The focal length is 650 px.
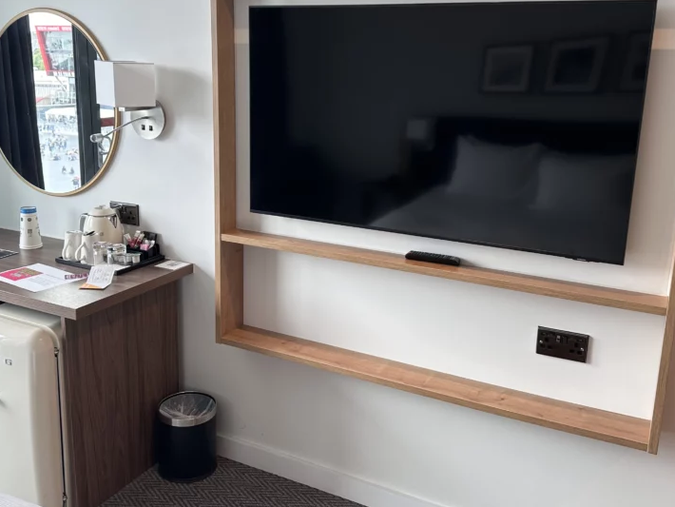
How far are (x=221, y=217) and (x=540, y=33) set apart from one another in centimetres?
122

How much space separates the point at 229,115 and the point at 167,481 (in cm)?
142

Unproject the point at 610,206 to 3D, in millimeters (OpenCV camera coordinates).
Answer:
(728, -125, 1735)

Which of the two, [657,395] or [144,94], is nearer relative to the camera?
[657,395]

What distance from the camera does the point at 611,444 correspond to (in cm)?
201

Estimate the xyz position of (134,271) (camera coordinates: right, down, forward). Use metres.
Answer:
(-0.76, 0.07, 2.44)

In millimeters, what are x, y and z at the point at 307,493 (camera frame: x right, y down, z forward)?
(-114, 901, 2524)

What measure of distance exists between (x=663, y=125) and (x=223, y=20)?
139 cm

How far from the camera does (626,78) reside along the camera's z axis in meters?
1.64

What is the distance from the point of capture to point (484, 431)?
2.18 m

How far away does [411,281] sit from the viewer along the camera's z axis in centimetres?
216

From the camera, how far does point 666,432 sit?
1.94m

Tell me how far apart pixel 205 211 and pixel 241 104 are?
1.44 ft

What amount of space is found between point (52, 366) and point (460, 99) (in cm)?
157

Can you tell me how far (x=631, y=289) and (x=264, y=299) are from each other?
1261 millimetres

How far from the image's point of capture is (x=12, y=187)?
2.96 metres

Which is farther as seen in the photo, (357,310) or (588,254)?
(357,310)

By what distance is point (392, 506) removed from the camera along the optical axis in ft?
7.93

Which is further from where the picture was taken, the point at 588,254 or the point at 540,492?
the point at 540,492

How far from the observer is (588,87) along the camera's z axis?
1681mm

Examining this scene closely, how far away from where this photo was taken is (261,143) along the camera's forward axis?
86.5 inches
